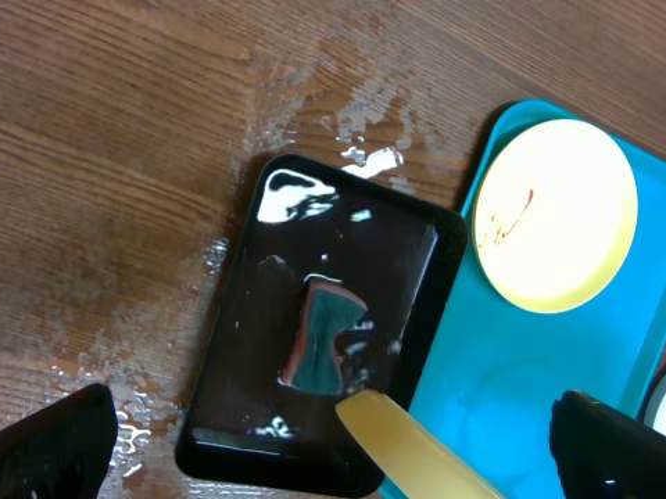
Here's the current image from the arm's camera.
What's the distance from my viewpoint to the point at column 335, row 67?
Looks like 37.6cm.
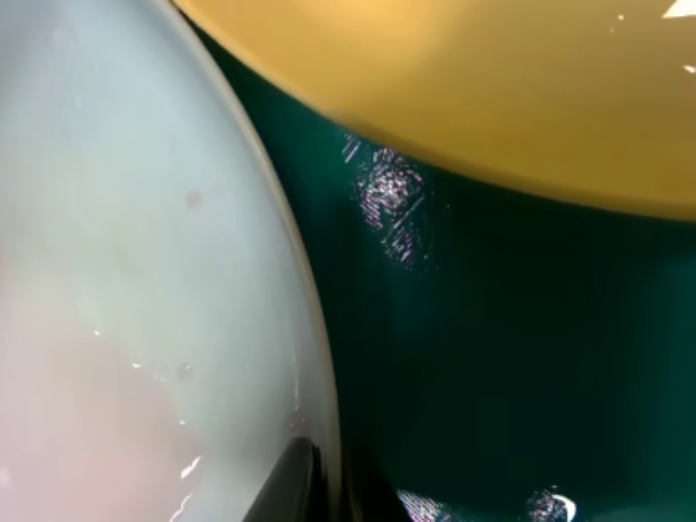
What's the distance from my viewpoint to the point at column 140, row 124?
Looks like 9.9cm.
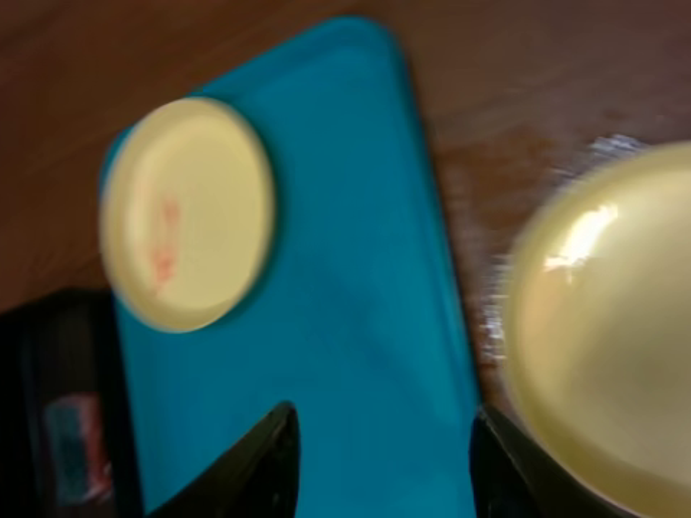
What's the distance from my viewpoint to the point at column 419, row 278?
Looks like 29.4cm.
